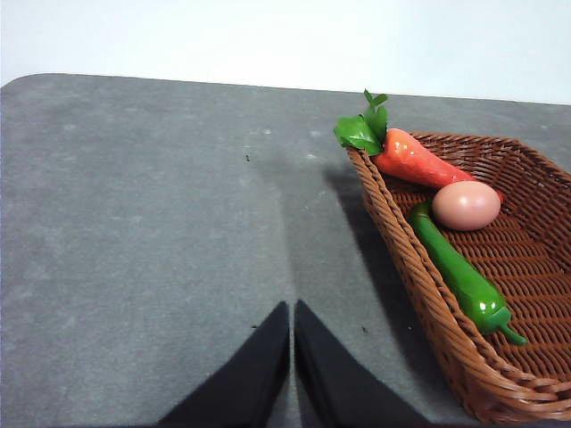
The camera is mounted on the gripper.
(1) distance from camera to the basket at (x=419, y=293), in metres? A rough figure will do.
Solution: 0.23 m.
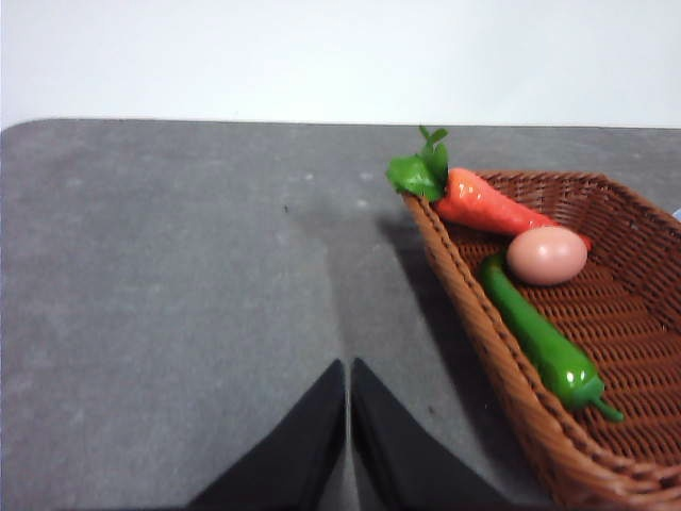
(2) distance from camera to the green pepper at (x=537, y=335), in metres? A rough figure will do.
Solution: 0.27 m.
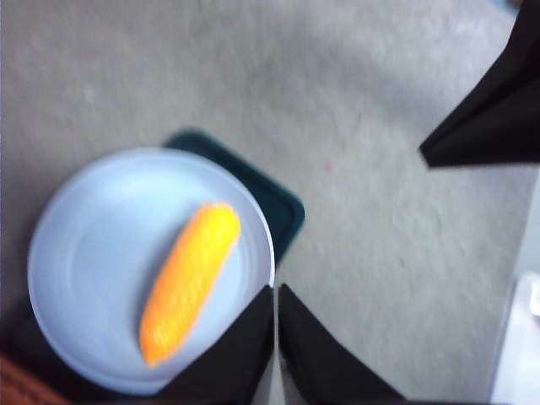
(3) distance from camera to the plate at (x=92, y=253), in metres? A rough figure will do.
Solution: 0.35 m.
